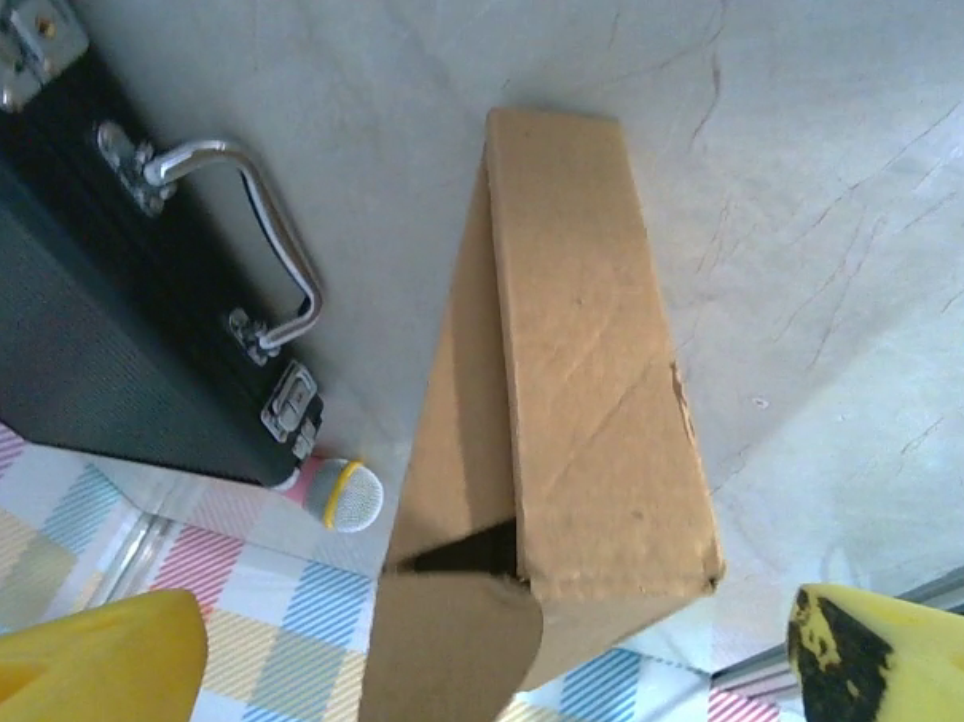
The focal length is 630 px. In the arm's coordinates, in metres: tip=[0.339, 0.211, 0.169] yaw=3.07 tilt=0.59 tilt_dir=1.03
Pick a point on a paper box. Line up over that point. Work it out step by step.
Paper box: pixel (587, 365)
Spot straight below the gripper: (503, 585)
Error right in the image ≈ 0.004 m
Error up in the image ≈ -0.009 m (measured parallel to the ground, though from here the point appears above the landing spot)
Image right, in the arm's axes = (cos(yaw), sin(yaw)) = (cos(3.07), sin(3.07)) = (-0.997, 0.072)
Image up, in the arm's axes = (-sin(yaw), cos(yaw)) = (-0.072, -0.997)
Move = error right * image right + error up * image up = 0.004 * (-0.997, 0.072) + (-0.009) * (-0.072, -0.997) = (-0.003, 0.009) m
New position = tip + move = (0.339, 0.211) + (-0.003, 0.009) = (0.336, 0.220) m
Distance to move = sqrt((-0.003)^2 + 0.009^2) = 0.009 m
Already lined up (within 0.02 m)? 0.009 < 0.02, so yes
